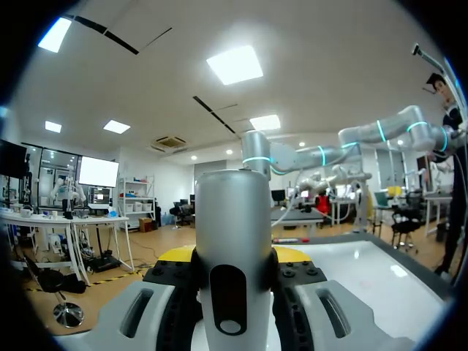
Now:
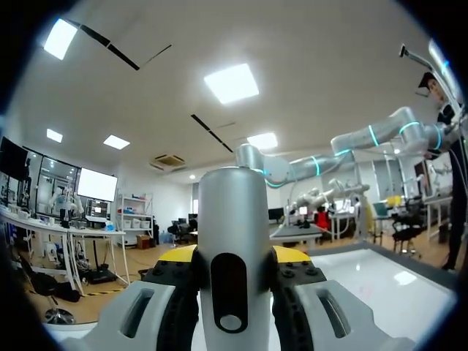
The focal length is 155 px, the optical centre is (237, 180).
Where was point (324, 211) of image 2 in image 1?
[325, 195]
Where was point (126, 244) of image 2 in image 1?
[129, 228]
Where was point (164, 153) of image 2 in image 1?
[165, 135]
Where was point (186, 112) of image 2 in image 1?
[187, 95]
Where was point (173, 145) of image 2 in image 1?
[175, 127]
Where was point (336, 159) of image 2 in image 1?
[343, 151]
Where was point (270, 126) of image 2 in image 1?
[274, 108]
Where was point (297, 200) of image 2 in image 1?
[300, 184]
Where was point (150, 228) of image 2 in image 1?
[152, 210]
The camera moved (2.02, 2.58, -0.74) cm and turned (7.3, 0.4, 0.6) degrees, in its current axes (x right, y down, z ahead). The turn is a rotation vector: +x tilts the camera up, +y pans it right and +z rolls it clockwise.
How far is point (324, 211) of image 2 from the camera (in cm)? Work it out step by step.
In image 1: (325, 195)
Lens distortion: too large to triangulate
Depth by eye ≈ 383.8 cm
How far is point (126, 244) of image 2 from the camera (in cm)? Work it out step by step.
In image 1: (129, 228)
Lens distortion: too large to triangulate
Depth by eye ≈ 321.4 cm
